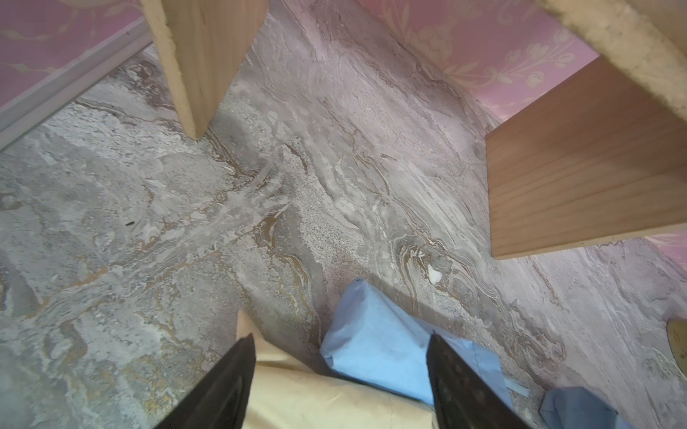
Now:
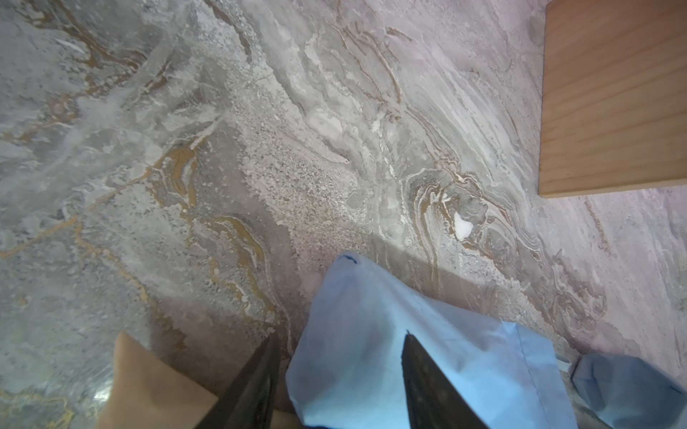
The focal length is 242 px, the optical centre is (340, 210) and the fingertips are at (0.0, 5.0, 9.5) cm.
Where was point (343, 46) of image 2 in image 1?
[356, 164]
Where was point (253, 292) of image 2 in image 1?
[300, 301]
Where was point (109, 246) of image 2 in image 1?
[231, 266]
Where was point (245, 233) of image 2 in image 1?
[298, 265]
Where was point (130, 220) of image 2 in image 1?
[242, 253]
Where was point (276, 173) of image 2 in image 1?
[317, 232]
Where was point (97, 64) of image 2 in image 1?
[237, 176]
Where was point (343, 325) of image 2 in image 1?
[355, 310]
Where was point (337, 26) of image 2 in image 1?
[352, 154]
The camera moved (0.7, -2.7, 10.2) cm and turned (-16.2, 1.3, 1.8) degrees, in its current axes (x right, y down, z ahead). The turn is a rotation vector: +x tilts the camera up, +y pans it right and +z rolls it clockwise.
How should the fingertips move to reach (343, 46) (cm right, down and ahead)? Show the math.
Same point in image 1: (356, 164)
Lens distortion: small, but non-square pixels can throw off triangulation
Depth by eye ≈ 16.3 cm
Right of the camera ≈ 0.2 cm
Down from the camera ≈ -10.4 cm
From the fingertips = (right, down, depth) - fingertips = (0.2, -10.4, 16.3) - (0.0, 5.0, 9.5) = (0.2, -15.4, 6.8) cm
Between the fingers? no
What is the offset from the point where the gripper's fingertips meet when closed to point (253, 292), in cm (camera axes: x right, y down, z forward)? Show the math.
Same point in image 1: (300, 301)
Lens distortion: small
Without the rotation = (300, 301) rotated by (16.2, -1.3, -1.8) degrees = (299, 230)
Parallax in y = 230 - 292 = -62 px
Pixels from centre = 230 - 210 = 20 px
Depth = (focal length × move down - pixels from centre × move ahead) / parallax = (242 × (-2.7) - 20 × 10.2) / (-62) = (-653.4 - 204) / (-62) = -857.4 / (-62) = 13.8 cm
Right of the camera ≈ -5.0 cm
Down from the camera ≈ 4.4 cm
From the fingertips = (right, down, depth) - fingertips = (-5.0, 4.4, 13.8) - (0.0, 5.0, 9.5) = (-5.0, -0.6, 4.3) cm
Between the fingers? no
